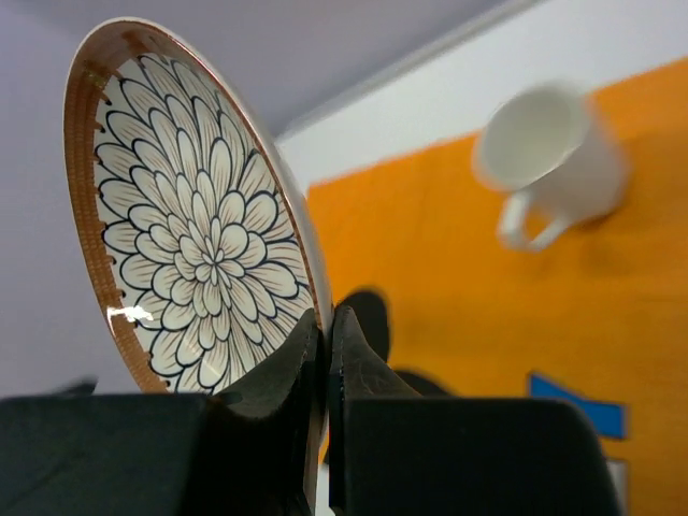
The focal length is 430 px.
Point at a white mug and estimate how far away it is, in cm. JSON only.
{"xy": [543, 149], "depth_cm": 33.3}
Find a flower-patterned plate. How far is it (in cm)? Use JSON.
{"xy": [197, 235], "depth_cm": 21.5}
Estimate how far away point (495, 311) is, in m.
0.405
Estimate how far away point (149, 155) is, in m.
0.213
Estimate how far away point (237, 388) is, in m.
0.079
